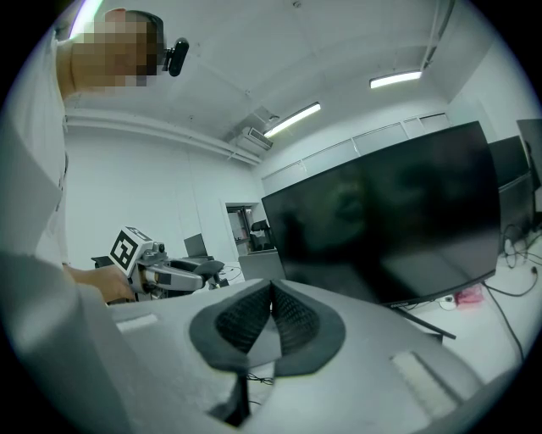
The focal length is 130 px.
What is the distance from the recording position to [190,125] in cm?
200.1

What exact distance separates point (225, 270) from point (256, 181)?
2.811 m

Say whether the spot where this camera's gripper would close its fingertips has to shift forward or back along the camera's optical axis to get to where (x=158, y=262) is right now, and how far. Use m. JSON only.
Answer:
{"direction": "forward", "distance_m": 0.078}

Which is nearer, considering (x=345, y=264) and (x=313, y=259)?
(x=345, y=264)

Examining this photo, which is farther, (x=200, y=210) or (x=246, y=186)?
(x=246, y=186)

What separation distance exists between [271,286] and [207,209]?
236.4cm

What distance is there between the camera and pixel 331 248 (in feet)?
0.914

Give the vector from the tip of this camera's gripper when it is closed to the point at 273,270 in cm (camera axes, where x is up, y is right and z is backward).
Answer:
(-20.8, 1.3, -46.7)

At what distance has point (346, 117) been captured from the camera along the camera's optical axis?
2.231m

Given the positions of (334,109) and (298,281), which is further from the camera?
(334,109)

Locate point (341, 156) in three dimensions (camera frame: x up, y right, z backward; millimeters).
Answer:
(1308, 1542, -2474)

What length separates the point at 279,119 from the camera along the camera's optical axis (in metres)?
2.656

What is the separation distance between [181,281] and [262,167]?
3.648m

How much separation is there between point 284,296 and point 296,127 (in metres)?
3.638

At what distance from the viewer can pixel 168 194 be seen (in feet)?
5.369

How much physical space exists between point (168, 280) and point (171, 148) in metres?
2.635

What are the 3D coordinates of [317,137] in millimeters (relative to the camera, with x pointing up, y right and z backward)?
(1841, 1070, -2659)

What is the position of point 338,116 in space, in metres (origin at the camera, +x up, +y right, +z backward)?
(2.288, 1.534, -2.317)

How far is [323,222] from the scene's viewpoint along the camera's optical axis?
0.923 ft

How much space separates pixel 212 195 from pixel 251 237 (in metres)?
1.123

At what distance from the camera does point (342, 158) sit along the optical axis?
2469 mm

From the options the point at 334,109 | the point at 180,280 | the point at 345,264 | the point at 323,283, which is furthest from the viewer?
the point at 334,109

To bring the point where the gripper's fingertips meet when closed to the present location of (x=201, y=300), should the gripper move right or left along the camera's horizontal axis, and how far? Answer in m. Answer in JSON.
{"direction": "left", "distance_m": 0.031}

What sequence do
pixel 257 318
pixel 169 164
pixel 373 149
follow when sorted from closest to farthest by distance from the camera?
pixel 257 318, pixel 169 164, pixel 373 149

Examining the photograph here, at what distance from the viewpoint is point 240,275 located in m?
1.103

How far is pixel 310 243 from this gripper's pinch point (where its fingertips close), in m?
0.226

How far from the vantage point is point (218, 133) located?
254.7cm
